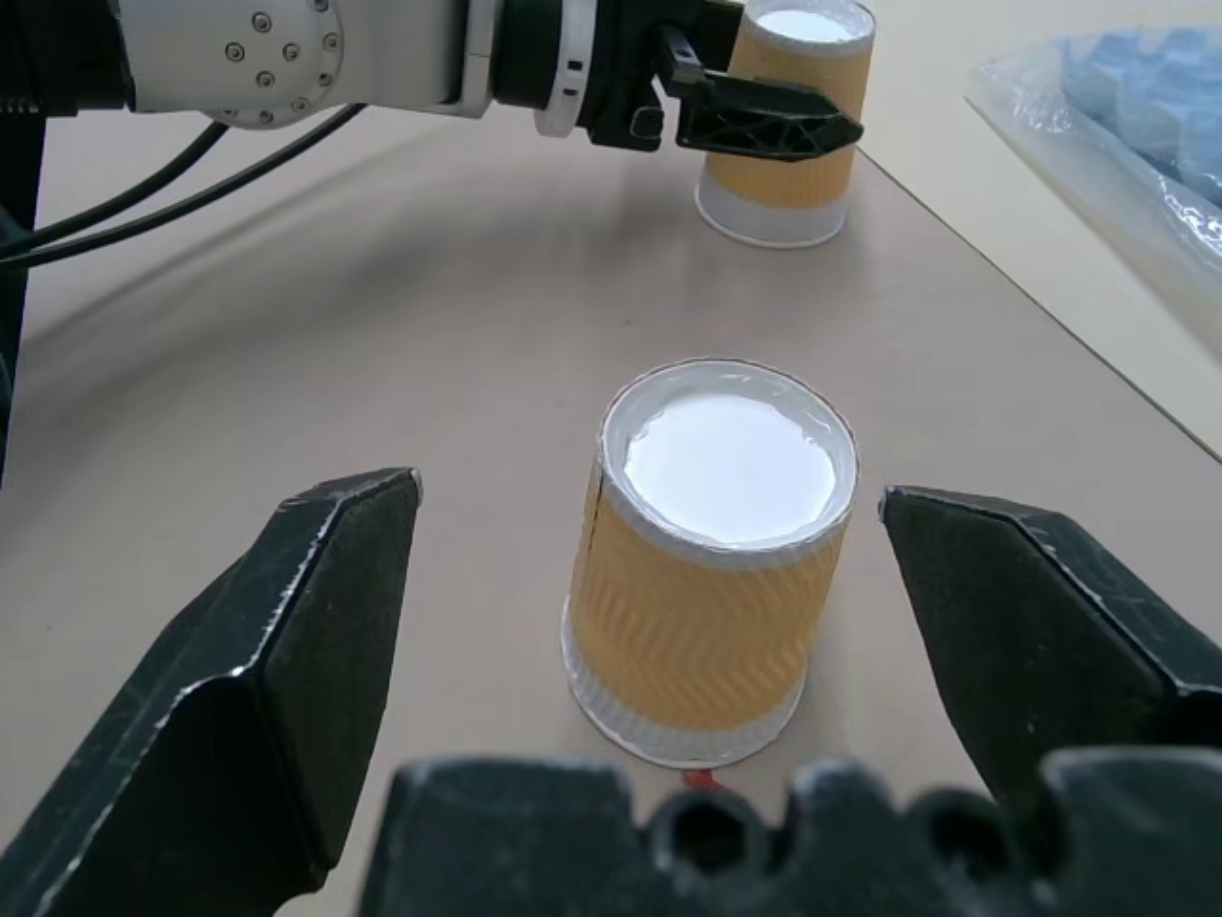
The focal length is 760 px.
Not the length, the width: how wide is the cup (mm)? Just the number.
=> 58
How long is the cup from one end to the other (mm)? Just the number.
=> 104
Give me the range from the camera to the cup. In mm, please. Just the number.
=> 149
